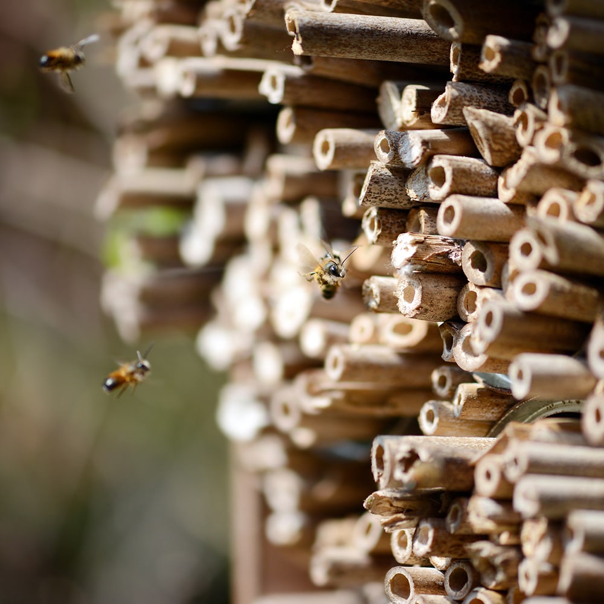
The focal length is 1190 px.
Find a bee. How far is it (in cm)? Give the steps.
Position in the image: (66, 61)
Edges: (42, 70), (97, 34)
Size in the image = sqrt((97 - 42)^2 + (70 - 34)^2) = 66 px
True size: about 1.4 cm
Depth = focal length * true size / size in the image = 1190 * 1.4 / 66 = 25.2 cm
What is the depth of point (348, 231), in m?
0.222
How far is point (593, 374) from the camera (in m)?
0.162
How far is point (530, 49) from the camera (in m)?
0.169
